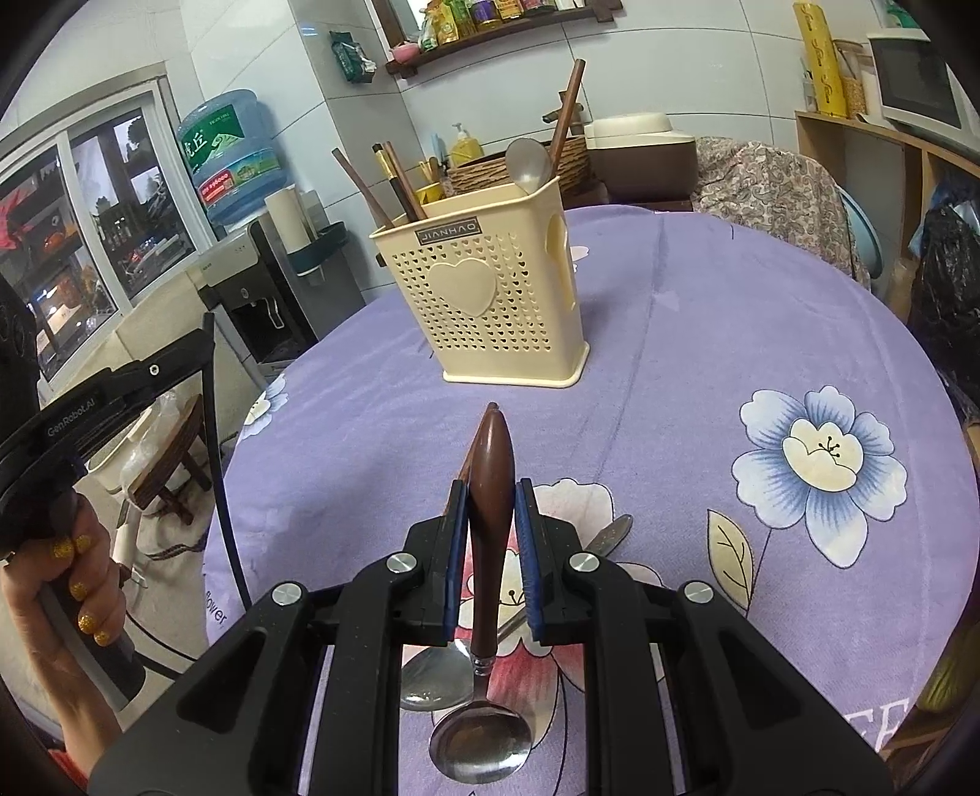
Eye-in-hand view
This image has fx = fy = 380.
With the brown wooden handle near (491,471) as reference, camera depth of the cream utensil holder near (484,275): farther.
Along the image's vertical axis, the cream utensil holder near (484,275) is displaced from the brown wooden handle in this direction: up.
